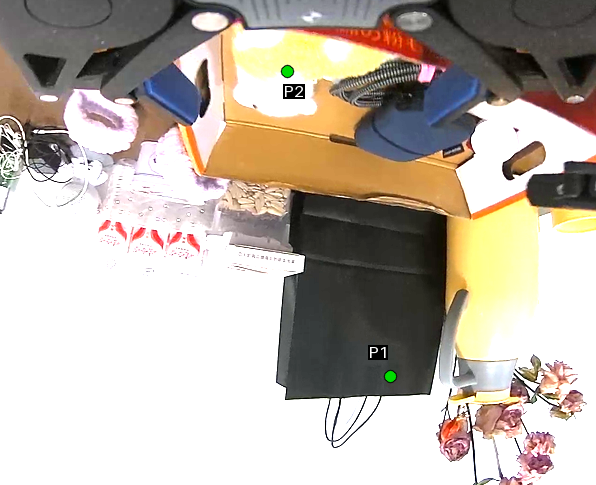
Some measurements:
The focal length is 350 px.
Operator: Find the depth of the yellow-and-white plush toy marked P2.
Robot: Approx. 0.187 m.
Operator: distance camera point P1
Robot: Approx. 0.495 m.
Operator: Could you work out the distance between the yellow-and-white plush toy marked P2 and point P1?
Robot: Approx. 0.459 m.
